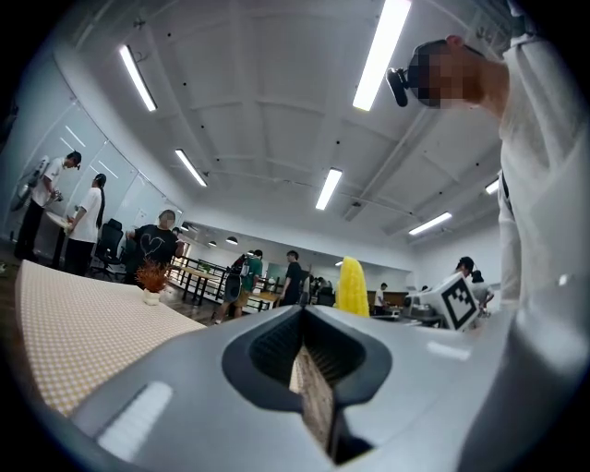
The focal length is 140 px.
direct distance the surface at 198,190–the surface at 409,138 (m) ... 5.9
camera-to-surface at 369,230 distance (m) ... 4.3
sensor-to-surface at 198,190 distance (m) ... 4.2
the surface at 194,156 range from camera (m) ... 3.0
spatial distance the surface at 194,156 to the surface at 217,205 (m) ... 1.7
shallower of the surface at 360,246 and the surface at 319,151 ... surface at 319,151
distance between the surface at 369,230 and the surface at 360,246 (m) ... 0.7
